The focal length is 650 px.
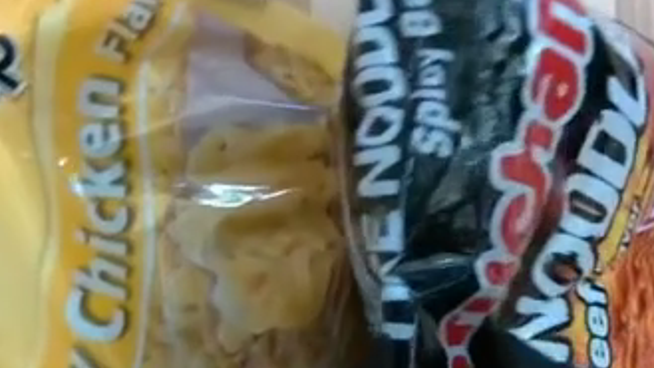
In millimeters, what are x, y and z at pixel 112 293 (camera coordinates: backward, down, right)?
(-106, 18, -34)

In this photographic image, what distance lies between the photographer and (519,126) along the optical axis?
91mm

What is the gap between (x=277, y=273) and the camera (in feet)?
0.377

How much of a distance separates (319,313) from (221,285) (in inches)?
0.72

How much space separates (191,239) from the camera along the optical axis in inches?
4.45

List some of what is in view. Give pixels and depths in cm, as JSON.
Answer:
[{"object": "yellow creamy chicken packet", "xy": [46, 225], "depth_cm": 10.7}, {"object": "dark Maruchan packet", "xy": [511, 187], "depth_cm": 8.9}]

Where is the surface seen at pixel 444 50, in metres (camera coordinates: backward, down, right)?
(-0.093, -0.019, 0.017)

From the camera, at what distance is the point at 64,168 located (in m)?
0.111

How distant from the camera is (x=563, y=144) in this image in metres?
0.095

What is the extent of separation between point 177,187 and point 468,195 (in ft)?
0.174

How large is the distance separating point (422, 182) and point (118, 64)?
0.200ft

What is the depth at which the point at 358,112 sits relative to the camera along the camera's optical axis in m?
0.095

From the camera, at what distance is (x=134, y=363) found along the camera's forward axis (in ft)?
0.341

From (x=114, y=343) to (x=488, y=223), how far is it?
6.2 cm

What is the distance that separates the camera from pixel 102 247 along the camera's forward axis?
4.24 inches

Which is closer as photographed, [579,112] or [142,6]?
[579,112]

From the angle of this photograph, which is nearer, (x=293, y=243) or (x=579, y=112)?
(x=579, y=112)
